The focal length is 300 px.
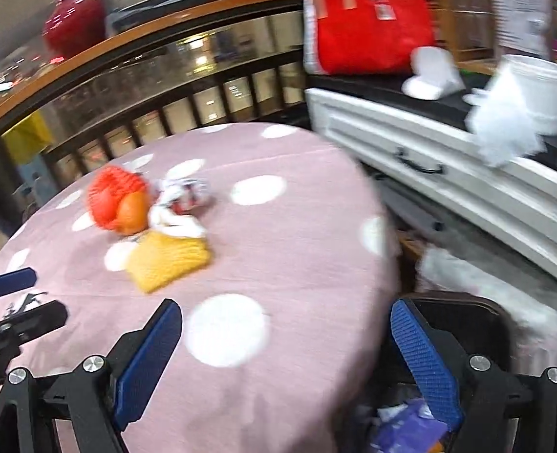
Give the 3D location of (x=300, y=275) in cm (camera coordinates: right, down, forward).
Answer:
(1.9, 4.1, 25.2)

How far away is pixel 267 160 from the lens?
0.44m

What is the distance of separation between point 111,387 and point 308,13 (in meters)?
0.81

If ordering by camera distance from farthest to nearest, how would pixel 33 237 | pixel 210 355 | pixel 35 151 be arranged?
pixel 35 151
pixel 33 237
pixel 210 355

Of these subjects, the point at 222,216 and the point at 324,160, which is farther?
the point at 324,160

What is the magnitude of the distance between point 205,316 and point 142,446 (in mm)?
122

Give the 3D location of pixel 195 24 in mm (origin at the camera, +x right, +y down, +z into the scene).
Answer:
(-197, -468, 567)

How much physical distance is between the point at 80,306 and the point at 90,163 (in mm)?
1087

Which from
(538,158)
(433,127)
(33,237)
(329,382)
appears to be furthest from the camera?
(33,237)

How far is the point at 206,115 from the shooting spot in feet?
4.12

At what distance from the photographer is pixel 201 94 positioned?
119.0 centimetres

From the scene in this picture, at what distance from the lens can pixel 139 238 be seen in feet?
1.17

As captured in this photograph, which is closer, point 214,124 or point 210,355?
point 210,355

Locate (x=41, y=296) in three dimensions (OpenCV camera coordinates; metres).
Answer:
(-0.326, 0.096, 0.310)

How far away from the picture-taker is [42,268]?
364 millimetres

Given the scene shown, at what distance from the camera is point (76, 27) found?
0.59m

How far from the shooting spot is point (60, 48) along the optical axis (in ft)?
2.03

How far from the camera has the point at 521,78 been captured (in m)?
0.26

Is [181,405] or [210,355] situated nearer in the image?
[181,405]

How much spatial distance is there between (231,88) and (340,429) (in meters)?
1.33

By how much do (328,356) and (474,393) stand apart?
0.14 m

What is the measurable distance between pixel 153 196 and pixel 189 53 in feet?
3.52

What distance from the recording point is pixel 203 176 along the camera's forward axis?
0.45 m
